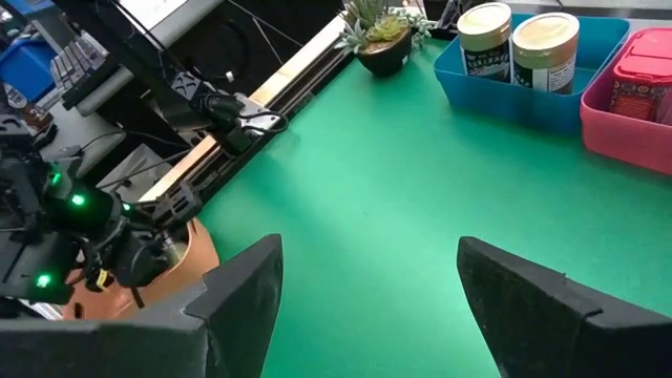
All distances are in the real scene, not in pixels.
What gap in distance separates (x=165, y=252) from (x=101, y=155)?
22.86 inches

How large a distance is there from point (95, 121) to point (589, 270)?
112.7cm

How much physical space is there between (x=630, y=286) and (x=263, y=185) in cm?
48.8

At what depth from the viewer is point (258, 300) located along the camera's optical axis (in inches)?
3.22

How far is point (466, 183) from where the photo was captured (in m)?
0.420

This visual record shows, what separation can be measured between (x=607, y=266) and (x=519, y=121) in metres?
0.200

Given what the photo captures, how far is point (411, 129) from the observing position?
1.676 ft

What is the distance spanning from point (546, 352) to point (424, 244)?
0.334 meters

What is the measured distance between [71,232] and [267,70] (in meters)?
1.341

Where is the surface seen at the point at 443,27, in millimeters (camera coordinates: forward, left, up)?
(583, -176, 279)

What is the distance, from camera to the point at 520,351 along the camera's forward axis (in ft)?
0.249

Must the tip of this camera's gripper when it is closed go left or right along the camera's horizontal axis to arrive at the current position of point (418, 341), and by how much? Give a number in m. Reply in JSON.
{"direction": "right", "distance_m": 0.067}

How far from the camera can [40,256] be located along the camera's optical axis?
0.326 m

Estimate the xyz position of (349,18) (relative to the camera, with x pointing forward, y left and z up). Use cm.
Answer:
(58.3, -1.4, 29.5)

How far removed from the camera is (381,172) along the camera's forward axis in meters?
0.485

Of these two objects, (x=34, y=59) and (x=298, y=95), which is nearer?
(x=298, y=95)

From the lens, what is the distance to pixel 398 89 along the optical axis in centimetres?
57.6

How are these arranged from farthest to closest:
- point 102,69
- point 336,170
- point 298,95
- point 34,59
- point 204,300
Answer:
point 34,59, point 102,69, point 298,95, point 336,170, point 204,300

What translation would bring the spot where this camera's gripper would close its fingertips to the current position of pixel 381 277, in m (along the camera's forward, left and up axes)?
(0.285, -0.036, -0.082)

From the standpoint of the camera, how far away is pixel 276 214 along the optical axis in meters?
0.525

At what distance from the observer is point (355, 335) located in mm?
369

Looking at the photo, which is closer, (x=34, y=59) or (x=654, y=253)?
(x=654, y=253)

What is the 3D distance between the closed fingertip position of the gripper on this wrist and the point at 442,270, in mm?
288

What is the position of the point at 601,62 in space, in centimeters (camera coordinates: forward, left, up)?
(41.8, -32.1, 15.8)

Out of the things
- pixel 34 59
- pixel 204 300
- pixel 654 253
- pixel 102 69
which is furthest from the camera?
pixel 34 59

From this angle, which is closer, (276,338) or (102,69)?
(276,338)

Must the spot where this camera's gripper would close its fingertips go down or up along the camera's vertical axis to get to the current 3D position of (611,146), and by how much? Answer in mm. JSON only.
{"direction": "up", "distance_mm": 64}
